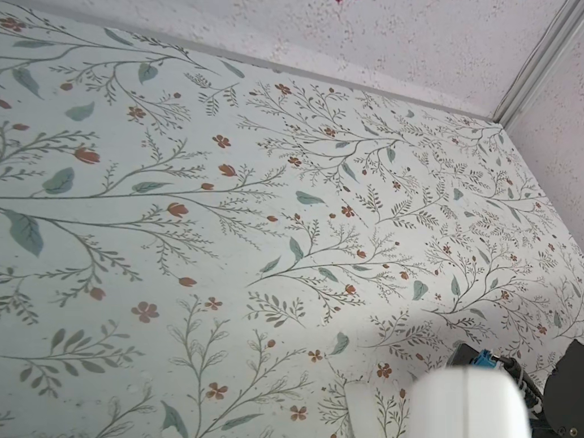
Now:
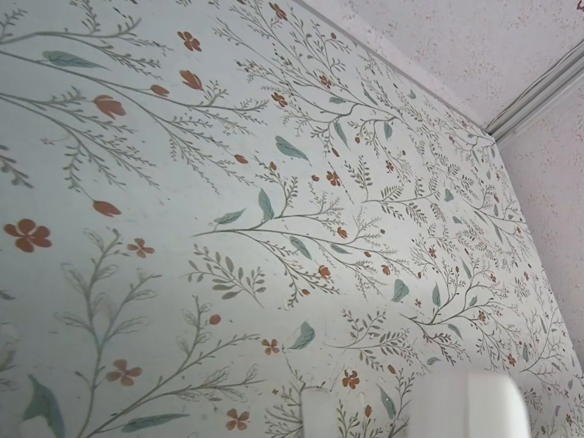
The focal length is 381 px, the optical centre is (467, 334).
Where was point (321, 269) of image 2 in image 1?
[348, 287]
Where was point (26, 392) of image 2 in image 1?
[162, 412]
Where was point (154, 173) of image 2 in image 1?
[213, 248]
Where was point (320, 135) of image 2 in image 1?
[331, 179]
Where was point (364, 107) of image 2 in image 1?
[367, 141]
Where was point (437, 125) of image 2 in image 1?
[439, 133]
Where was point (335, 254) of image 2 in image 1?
[357, 273]
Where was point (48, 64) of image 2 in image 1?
[136, 194]
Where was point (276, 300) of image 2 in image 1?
[315, 320]
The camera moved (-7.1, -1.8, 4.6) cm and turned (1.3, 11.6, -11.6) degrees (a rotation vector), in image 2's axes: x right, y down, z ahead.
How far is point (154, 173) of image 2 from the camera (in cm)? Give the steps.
In image 1: (213, 248)
Lens distortion: small, but non-square pixels can throw off triangulation
Estimated depth ≈ 25.8 cm
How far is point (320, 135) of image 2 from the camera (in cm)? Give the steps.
In image 1: (331, 179)
Lens distortion: small, but non-square pixels can throw off triangulation
Estimated depth ≈ 40.0 cm
